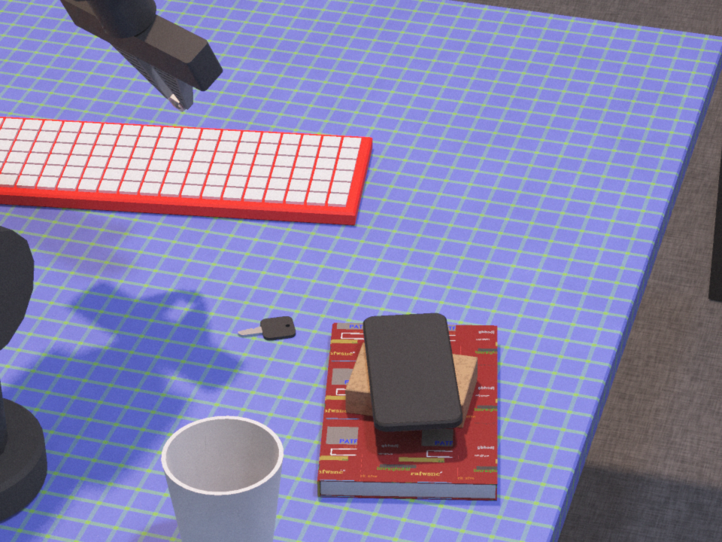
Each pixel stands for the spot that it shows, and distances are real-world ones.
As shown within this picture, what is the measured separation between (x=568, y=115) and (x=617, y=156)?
3.33 inches

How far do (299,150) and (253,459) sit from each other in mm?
511

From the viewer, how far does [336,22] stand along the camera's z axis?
2.375 meters

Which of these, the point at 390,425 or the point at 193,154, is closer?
the point at 390,425

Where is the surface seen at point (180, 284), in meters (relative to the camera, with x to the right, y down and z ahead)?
(-0.156, 0.012, 2.006)

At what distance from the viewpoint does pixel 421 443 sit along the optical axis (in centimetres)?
180.1

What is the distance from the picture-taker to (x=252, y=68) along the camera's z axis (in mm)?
2303

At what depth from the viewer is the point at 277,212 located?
81.72 inches

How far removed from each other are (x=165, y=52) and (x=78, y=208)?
34.0 cm

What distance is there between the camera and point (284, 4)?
2406 millimetres

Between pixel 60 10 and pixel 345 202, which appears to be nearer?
pixel 345 202

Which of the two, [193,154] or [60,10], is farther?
[60,10]

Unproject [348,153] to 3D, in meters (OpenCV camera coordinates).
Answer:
(-0.011, -0.109, 2.142)

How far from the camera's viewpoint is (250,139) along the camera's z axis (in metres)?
2.163

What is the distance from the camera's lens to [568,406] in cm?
186.3

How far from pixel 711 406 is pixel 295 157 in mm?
923

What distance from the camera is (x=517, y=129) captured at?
220.3 cm
